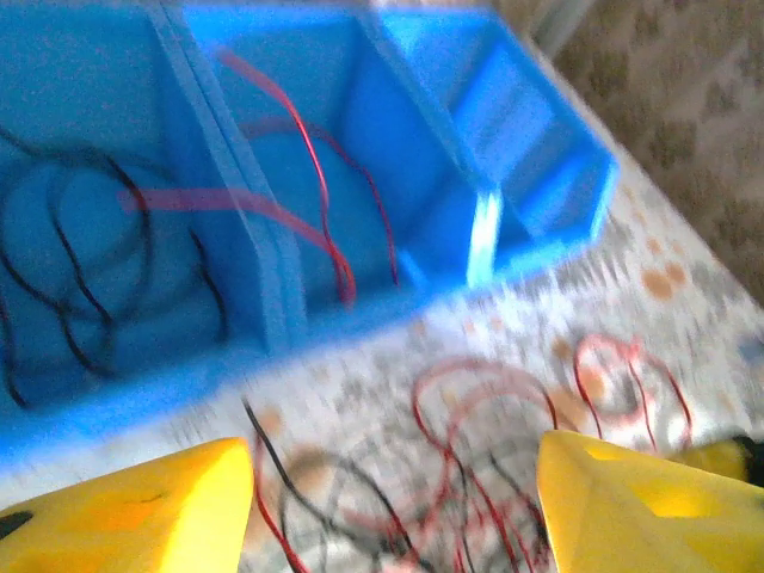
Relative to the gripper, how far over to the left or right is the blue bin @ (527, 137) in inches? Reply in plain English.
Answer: Should be 5.3 inches to the right.
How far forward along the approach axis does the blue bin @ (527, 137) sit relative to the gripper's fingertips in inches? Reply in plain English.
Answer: Around 15.7 inches to go.
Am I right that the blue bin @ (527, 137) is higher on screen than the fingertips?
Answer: Yes.
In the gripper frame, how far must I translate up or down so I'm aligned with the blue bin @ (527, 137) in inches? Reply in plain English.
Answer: You need 0.2 inches up.
